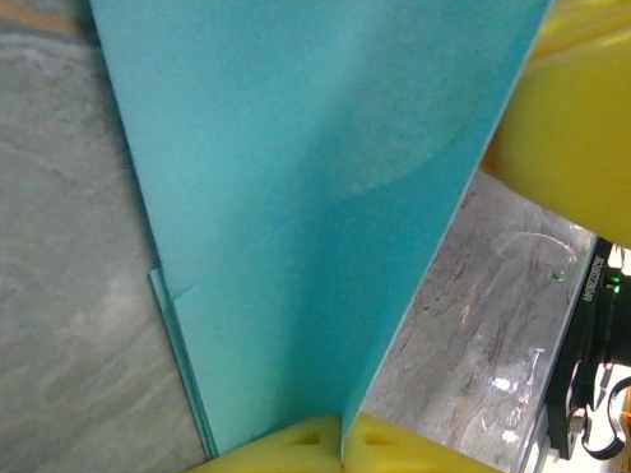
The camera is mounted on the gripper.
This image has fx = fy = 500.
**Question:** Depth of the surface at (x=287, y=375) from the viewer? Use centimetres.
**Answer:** 8.2 centimetres

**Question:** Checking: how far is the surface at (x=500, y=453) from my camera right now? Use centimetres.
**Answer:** 20.7 centimetres

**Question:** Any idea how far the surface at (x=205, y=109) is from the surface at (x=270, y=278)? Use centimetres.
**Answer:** 2.7 centimetres

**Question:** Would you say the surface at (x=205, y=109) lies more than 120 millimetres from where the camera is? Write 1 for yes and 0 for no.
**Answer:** 0

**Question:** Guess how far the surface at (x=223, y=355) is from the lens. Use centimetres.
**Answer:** 7.4 centimetres

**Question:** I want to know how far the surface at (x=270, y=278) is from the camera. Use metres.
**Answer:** 0.077 metres

